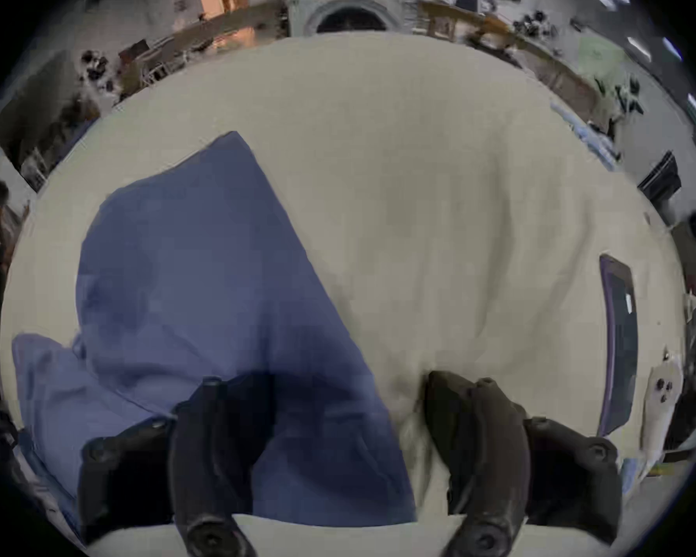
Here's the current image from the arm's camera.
Operator: Along the viewing direction, how far away is the spot at (378, 266) in centimetres?
Robot: 12.5
Operator: How far do you reckon the spot at (378, 266) is from the spot at (220, 317) in centimetres?
Robot: 9.6
Operator: Which object has the greater depth, the spot at (413, 398) or the spot at (347, 208)?
Robot: spot at (347, 208)
